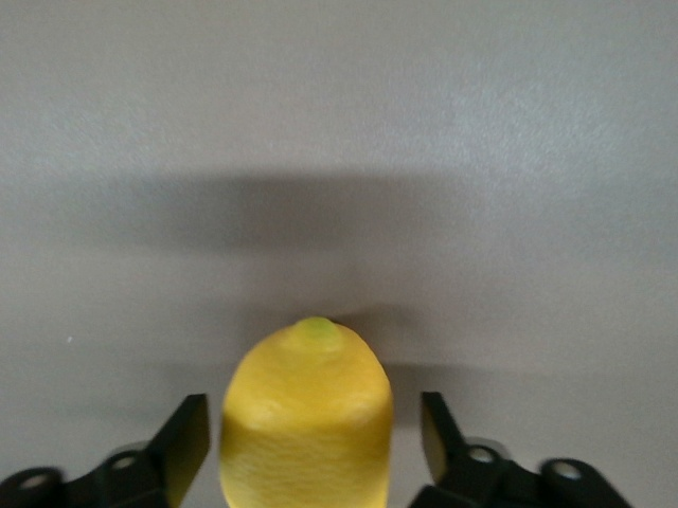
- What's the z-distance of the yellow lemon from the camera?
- 0.124 m
